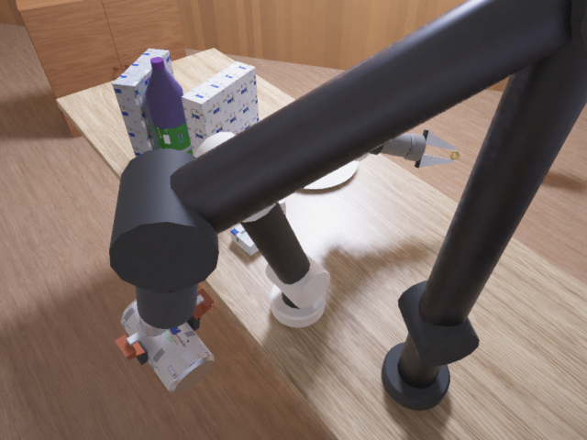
front-most of the spot at pixel <113, 302>, the can at pixel <172, 353>	can at pixel <172, 353>
distance from the spot at pixel <408, 351> to the spot at pixel <445, 202> (centimeters)	53
direct distance the spot at pixel <530, 148>–the bottle at pixel <167, 108> (centimeters)	85
the spot at pixel <530, 148> camera range (centimeters)	40
the bottle at pixel <167, 108> range from camera (centimeters)	105
